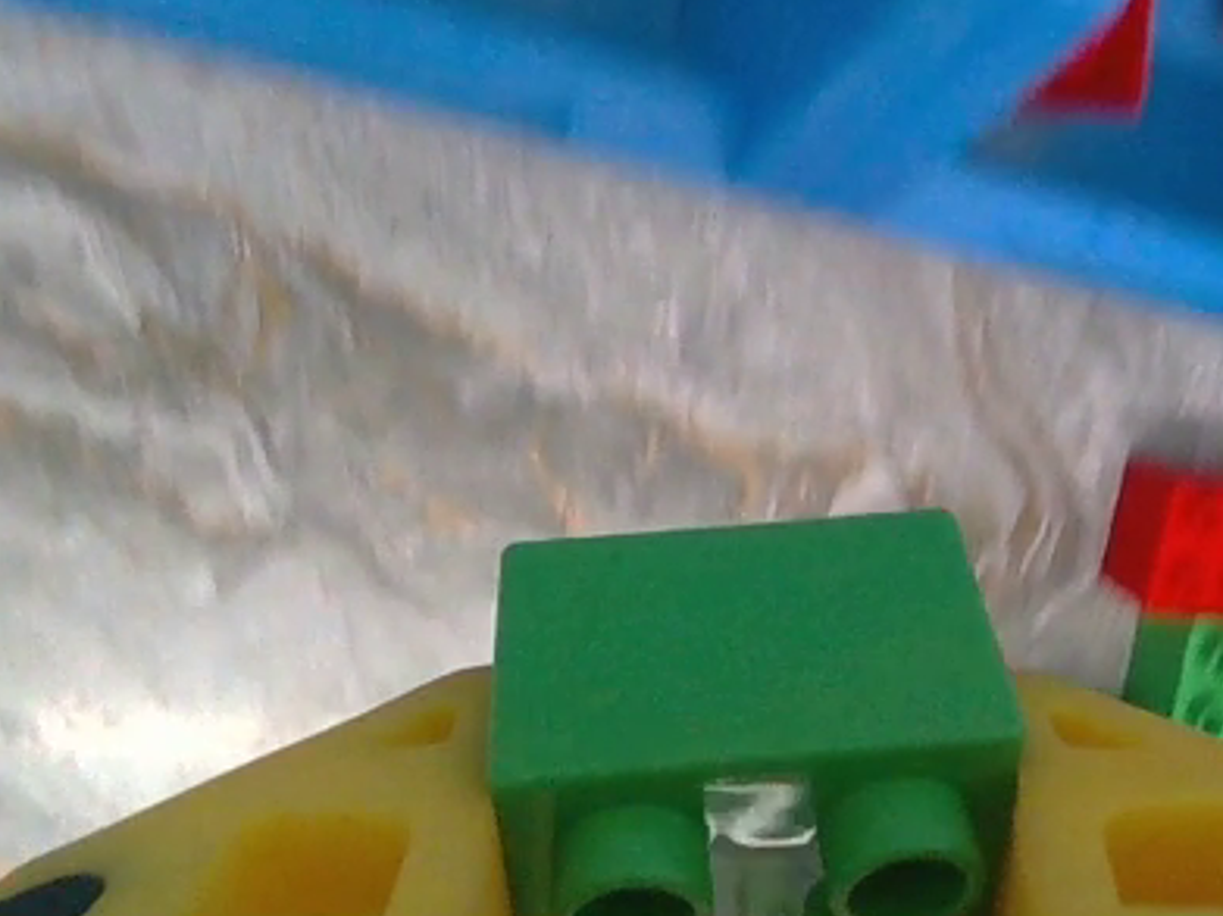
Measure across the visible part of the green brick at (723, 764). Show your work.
Actual span ≈ 3.2 cm
Endpoints: (493, 783), (1020, 741)
Span in the image = √((1020 - 493)² + (783 - 741)²) = 529 px
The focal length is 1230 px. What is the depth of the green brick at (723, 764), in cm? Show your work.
Distance from the camera = focal length × actual span / span in the image = 1230 × 3.2 / 529 = 7.4 cm
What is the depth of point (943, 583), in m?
0.083
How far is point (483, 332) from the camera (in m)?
0.240
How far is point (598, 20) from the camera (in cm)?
23.2
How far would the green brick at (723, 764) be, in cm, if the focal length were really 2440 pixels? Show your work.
Distance from the camera = focal length × actual span / span in the image = 2440 × 3.2 / 529 = 14.8 cm
